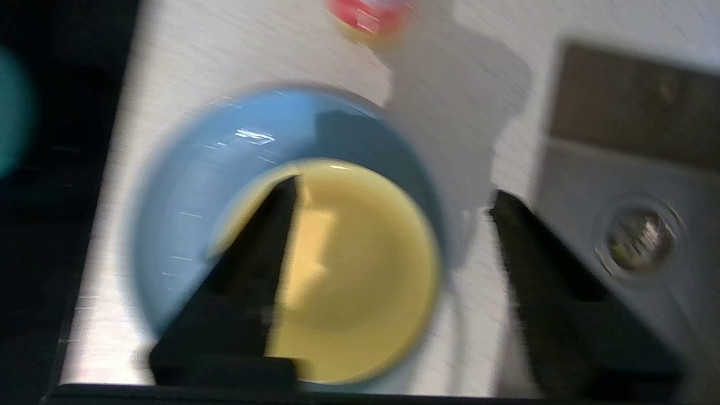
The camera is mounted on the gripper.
In three-dimensional space, how far apart are pixel (x=183, y=149) and pixel (x=163, y=31)? Measure in m. No need to be exact. Tell me briefly.
I'd say 0.08 m.
In three-dimensional space, how far apart are pixel (x=452, y=45) and pixel (x=345, y=114)? Measure in m. No need to be exact. Tell me briefly.
I'd say 0.09 m.
In three-dimensional space, how far apart are pixel (x=434, y=215) and pixel (x=325, y=139)? Measure in m. No need to be exact. Tell me briefly.
I'd say 0.09 m.
For this image, determine the depth of pixel (x=325, y=139). Measure in m. No need to be exact. Tell me briefly.
Roughly 0.24 m.
what depth is pixel (x=183, y=149) at
Measure in m. No need to be exact. Tell me briefly.
The camera is 0.23 m from pixel (x=183, y=149).
What depth does the camera see pixel (x=452, y=45) at? Measure in m. No need to be exact. Tell me briefly.
Depth: 0.25 m.
